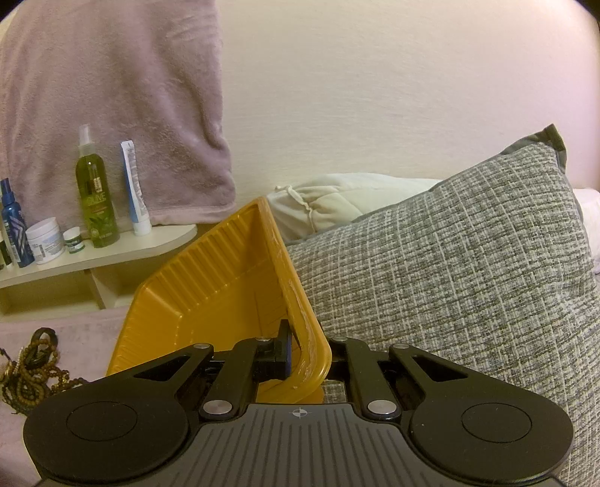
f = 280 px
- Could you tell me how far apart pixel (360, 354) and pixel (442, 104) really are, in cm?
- 61.0 cm
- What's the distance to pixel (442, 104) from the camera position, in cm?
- 47.6 cm
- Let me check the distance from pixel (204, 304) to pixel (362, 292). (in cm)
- 19.7 cm
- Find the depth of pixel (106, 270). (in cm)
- 36.1 cm
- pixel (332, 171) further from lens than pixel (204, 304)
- yes
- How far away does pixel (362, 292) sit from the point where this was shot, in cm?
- 23.7 cm
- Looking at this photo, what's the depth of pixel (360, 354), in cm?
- 8.7 cm
